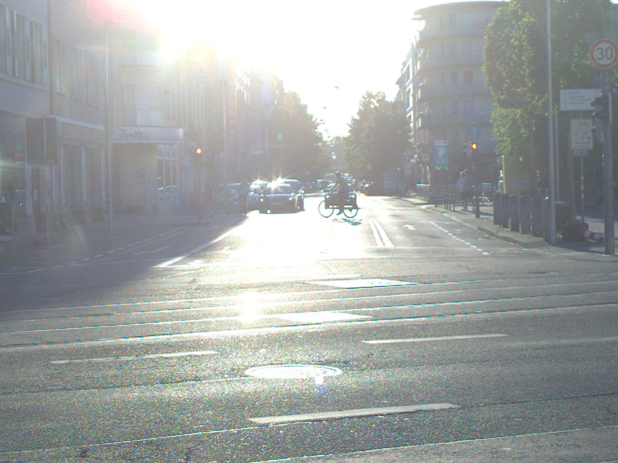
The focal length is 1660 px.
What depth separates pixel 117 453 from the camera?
9602 millimetres

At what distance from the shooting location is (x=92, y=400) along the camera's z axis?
38.4 feet

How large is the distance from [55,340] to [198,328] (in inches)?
66.0

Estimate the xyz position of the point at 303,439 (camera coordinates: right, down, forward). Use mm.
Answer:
(-36, 1236, 9918)

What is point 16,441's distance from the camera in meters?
9.91

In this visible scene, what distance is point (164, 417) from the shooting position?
10.8 m

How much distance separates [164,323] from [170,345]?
2.66 metres

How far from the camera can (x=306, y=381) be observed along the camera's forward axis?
1259 centimetres

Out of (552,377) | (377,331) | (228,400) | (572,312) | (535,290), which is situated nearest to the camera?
(228,400)

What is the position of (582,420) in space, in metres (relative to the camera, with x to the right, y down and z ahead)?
(1.76, 1.20, 10.66)

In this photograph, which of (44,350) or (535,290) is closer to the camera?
(44,350)

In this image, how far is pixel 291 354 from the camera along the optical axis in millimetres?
14322

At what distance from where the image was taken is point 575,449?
956 cm

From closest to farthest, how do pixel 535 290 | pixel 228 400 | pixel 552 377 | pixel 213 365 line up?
pixel 228 400 < pixel 552 377 < pixel 213 365 < pixel 535 290

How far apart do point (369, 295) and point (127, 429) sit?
435 inches

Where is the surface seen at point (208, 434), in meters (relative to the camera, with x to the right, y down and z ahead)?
(-0.62, 1.25, 10.27)

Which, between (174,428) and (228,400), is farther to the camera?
(228,400)

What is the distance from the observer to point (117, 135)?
2700 inches

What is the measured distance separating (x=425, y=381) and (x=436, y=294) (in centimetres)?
866

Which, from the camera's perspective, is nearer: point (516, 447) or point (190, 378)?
point (516, 447)

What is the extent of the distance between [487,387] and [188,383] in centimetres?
223

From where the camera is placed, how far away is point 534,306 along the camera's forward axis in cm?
1909

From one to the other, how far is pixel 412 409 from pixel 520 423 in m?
0.84
